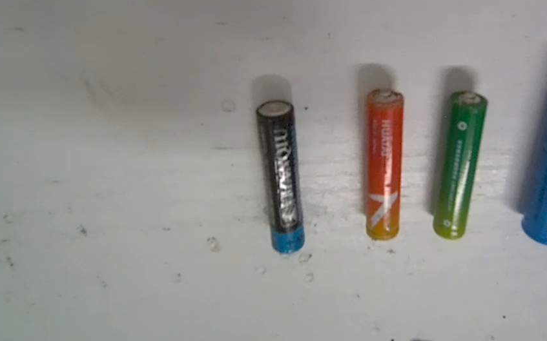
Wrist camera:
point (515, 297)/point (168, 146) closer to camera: point (168, 146)
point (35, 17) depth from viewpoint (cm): 11.0
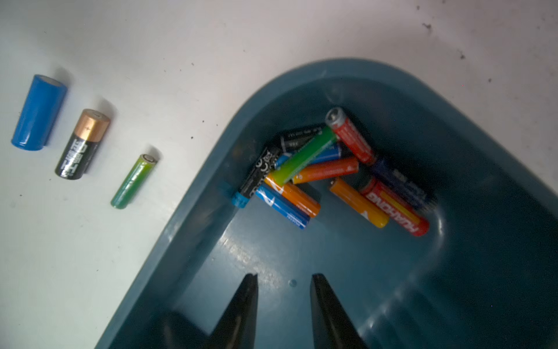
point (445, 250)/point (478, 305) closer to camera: point (478, 305)
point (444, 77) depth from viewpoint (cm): 12.1
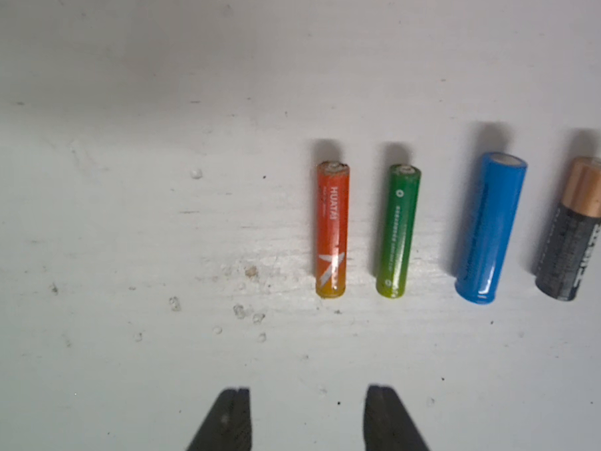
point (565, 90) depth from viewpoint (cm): 14.0
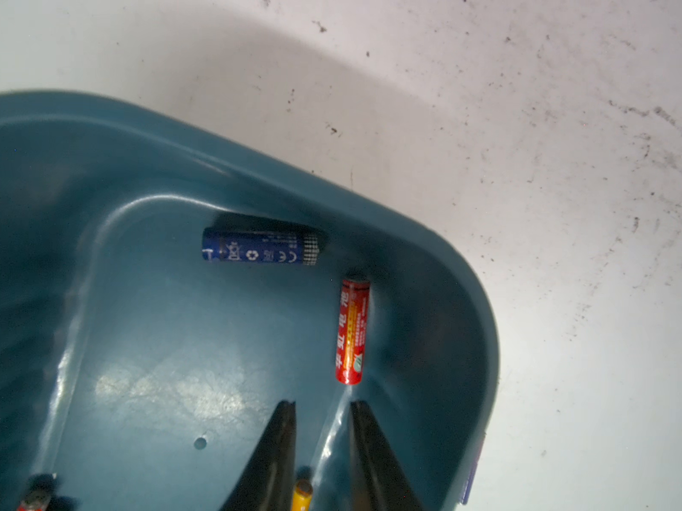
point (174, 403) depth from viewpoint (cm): 12.8
